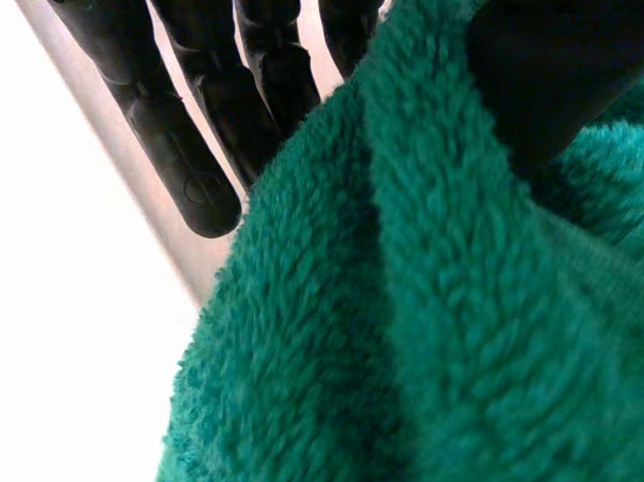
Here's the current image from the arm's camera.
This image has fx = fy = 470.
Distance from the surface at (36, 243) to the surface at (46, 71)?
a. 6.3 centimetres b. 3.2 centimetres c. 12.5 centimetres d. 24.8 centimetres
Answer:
d
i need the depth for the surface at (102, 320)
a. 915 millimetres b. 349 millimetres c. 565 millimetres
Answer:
c
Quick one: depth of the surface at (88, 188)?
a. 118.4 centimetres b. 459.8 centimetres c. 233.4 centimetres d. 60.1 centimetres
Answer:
d
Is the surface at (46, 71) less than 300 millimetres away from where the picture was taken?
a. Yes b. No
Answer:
b
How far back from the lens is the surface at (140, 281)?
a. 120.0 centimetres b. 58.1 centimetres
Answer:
b
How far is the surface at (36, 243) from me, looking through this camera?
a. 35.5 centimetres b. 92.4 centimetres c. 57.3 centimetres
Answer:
c
